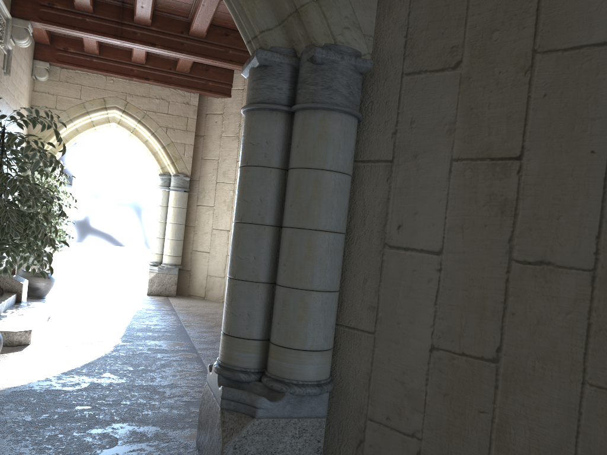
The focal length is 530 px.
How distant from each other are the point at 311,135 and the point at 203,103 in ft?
20.3

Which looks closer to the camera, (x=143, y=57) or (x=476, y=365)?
(x=476, y=365)

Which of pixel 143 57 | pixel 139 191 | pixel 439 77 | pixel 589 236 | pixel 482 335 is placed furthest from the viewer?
pixel 139 191

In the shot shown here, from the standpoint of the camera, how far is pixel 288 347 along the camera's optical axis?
2.02 metres

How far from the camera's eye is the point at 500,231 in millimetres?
1752

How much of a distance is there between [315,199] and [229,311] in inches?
22.9

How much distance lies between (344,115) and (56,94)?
243 inches

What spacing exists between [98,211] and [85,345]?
529 cm

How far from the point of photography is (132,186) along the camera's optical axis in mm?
9067

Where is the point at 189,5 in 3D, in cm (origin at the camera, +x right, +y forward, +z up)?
(-119, 550, 259)

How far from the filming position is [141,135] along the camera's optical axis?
24.4 feet

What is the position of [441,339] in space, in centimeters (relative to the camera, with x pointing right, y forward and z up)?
(49, 187, -31)

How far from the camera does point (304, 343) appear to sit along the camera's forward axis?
201 cm

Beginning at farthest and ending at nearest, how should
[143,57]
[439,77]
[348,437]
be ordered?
[143,57] → [348,437] → [439,77]

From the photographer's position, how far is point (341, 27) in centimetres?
202

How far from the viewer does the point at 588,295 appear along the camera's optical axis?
1.56 meters

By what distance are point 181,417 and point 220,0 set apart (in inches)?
153

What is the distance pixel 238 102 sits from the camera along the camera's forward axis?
748 centimetres

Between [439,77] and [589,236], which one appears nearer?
[589,236]

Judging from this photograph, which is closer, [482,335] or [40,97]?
[482,335]

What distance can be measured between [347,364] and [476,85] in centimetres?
117

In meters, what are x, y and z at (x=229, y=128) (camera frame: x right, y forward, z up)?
(-1.07, 7.54, 1.78)

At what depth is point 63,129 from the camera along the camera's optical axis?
6977mm
